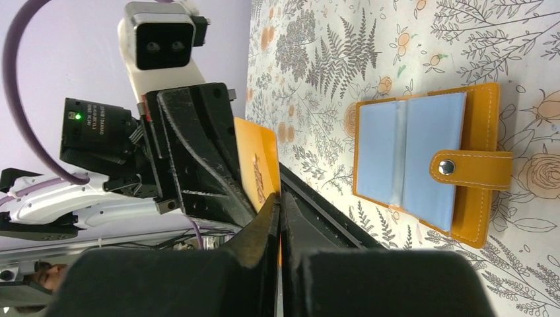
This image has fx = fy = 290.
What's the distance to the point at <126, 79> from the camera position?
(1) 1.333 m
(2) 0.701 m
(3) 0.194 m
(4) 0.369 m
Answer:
2
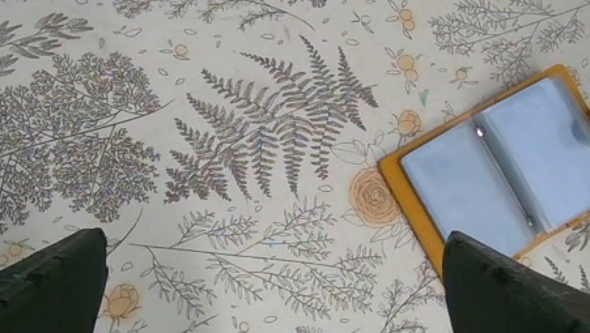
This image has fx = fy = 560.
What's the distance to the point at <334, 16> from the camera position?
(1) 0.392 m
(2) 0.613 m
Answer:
1
